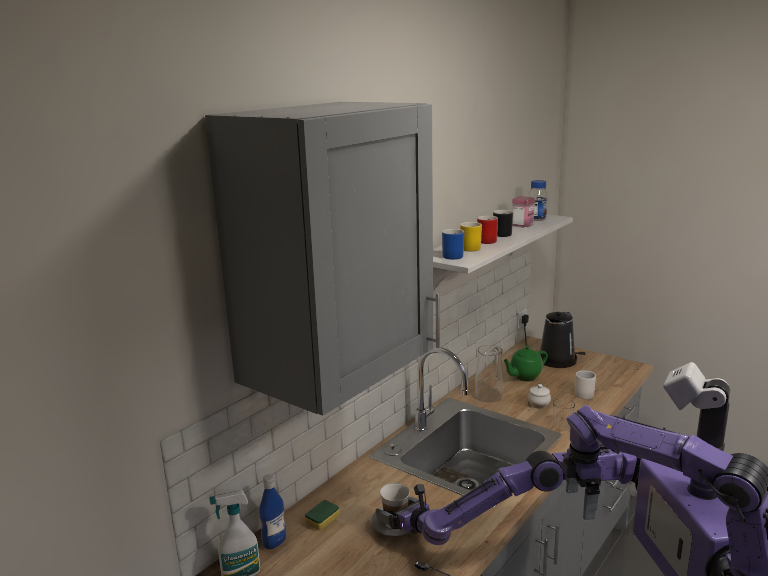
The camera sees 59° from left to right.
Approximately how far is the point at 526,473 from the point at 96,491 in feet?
3.62

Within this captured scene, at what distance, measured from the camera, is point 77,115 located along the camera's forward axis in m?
1.39

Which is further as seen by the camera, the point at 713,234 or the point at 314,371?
the point at 713,234

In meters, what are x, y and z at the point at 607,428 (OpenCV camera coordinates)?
(0.503, 0.316, 1.516)

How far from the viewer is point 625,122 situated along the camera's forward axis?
3123 mm

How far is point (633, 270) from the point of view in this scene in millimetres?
3290

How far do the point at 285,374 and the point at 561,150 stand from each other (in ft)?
7.15

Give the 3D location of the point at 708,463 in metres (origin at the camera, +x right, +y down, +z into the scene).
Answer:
(0.656, 0.355, 1.362)

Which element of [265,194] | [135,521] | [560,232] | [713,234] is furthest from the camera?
[560,232]

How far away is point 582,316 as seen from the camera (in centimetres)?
352.3

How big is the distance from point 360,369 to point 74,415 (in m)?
0.69

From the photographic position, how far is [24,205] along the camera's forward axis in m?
1.34

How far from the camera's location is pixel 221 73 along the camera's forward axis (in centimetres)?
165.5

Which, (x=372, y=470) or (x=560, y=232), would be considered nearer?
(x=372, y=470)

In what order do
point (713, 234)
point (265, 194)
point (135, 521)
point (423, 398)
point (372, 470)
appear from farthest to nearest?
point (713, 234)
point (423, 398)
point (372, 470)
point (135, 521)
point (265, 194)

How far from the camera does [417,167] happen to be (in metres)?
1.81

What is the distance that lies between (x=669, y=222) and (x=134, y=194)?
2477mm

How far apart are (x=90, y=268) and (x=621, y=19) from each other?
257.2 cm

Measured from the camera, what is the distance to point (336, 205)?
1.59 metres

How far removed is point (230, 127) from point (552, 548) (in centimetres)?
189.3

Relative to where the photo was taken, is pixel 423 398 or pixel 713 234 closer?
pixel 423 398

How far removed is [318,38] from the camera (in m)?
1.89

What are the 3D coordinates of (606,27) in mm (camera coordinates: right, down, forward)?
(1011, -1183, 3060)
